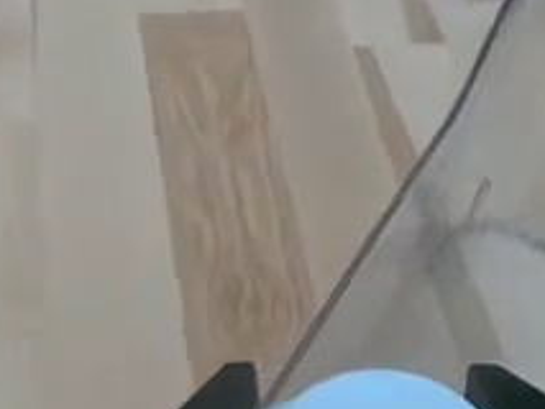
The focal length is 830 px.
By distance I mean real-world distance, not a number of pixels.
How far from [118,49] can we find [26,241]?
0.100 metres

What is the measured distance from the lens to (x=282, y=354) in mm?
276

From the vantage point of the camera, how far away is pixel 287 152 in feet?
1.082

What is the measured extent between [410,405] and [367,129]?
26.2 centimetres

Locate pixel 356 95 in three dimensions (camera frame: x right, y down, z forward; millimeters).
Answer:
(36, -45, 353)

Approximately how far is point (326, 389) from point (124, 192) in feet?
0.760

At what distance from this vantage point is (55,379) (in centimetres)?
26.3

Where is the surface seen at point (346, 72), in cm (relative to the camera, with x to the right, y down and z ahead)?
(3.2, -5.6, 35.9)

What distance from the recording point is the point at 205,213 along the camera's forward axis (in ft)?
1.009

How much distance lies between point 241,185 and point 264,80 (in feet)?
0.187

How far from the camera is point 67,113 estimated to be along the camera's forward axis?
33.0cm

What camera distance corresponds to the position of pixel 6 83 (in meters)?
0.335

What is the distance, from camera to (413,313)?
0.290 m

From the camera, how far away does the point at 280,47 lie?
14.36 inches

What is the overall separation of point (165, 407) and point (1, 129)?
13.0 cm

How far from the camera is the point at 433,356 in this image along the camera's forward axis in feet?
0.917

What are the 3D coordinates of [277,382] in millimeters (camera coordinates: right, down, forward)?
(2, 58, 267)

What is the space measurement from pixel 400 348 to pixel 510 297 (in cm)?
5.0

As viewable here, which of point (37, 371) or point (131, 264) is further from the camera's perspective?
point (131, 264)
